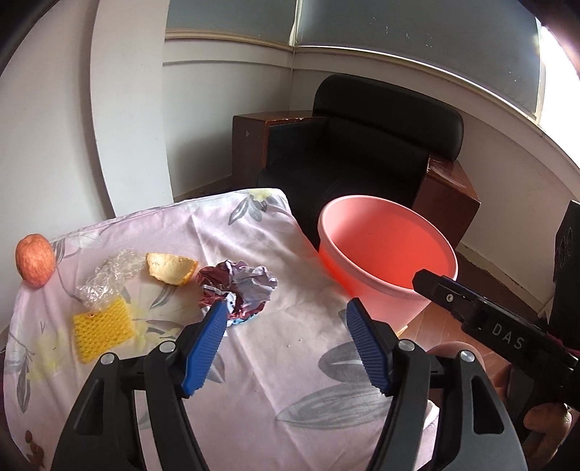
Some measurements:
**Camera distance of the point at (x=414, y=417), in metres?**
0.040 m.

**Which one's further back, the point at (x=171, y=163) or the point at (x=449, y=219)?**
The point at (x=171, y=163).

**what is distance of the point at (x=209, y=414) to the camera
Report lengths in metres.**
0.140 m.

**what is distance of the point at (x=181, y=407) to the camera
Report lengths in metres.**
0.047 m.

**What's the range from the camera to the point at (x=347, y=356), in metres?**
0.192 m.

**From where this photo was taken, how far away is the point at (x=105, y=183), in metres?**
0.582 m.

